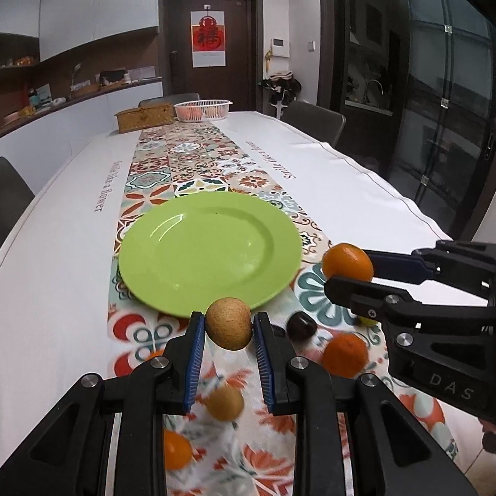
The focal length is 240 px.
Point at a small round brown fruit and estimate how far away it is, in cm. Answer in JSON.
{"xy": [228, 316], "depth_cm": 11.4}
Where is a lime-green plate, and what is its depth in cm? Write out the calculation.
Position in the image: (198, 248)
Opposite edges: (118, 265), (300, 240)
Size in the image = sqrt((300 - 118)^2 + (265 - 240)^2) = 184 px
True size ≈ 21.4 cm
Distance = focal length * true size / size in the image = 240 * 21.4 / 184 = 27.9 cm
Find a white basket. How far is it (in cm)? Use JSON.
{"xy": [198, 111], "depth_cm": 84.2}
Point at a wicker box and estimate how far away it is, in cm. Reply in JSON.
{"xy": [141, 118], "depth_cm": 83.9}
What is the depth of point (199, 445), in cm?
13.7
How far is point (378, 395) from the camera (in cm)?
5.6
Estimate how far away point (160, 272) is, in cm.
25.6
